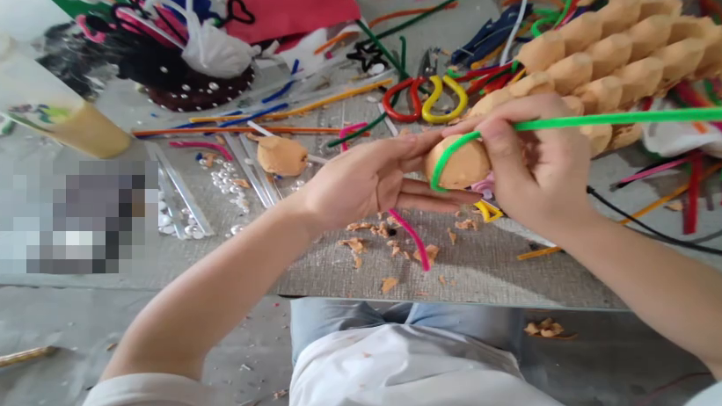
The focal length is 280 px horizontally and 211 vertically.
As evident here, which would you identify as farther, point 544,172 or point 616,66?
point 616,66

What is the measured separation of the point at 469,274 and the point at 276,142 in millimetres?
260

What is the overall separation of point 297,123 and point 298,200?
0.803ft

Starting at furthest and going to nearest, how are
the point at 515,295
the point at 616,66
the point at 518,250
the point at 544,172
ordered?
the point at 616,66, the point at 518,250, the point at 515,295, the point at 544,172

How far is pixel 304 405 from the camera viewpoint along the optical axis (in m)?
0.347

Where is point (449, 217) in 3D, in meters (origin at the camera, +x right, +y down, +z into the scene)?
(0.097, 0.022, 0.298)

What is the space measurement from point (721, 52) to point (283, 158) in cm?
49.1

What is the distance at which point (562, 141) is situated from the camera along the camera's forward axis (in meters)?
0.167

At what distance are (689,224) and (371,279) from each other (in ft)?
1.112

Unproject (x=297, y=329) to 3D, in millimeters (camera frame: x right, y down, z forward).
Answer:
(-135, 353, 536)

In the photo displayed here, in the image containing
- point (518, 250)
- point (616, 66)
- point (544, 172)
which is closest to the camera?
point (544, 172)

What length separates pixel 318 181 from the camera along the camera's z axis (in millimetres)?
215

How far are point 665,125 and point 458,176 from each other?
33.7 centimetres

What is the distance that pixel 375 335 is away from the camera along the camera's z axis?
0.403 m

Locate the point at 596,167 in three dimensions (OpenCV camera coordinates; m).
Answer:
(0.275, -0.054, 0.320)

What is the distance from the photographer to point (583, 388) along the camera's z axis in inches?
31.30

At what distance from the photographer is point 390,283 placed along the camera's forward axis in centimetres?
25.5

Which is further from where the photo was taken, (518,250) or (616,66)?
(616,66)

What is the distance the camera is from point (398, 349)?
34.0cm

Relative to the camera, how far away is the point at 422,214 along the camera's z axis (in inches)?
12.03

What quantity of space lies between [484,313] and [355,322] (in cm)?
24.5

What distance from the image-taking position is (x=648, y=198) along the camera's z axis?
28.9 centimetres
